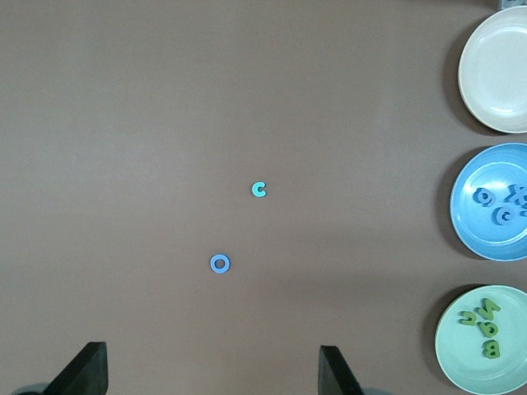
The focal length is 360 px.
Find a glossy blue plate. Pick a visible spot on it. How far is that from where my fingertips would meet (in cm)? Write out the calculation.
Where the fingertips would meet: at (213, 363), depth ≈ 16.4 cm
Glossy blue plate: at (490, 200), depth ≈ 62.2 cm
Ahead = object depth - fingertip depth = 62.2 - 16.4 = 45.8 cm
Right of the fingertips ≈ 45.3 cm
Down from the fingertips ≈ -10.9 cm
Distance = √(ahead² + right² + down²) = √(45.8² + 45.3² + (-10.9)²) = 65.3 cm
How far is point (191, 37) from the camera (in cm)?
59.4
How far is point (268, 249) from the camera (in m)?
0.627
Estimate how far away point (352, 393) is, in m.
0.115
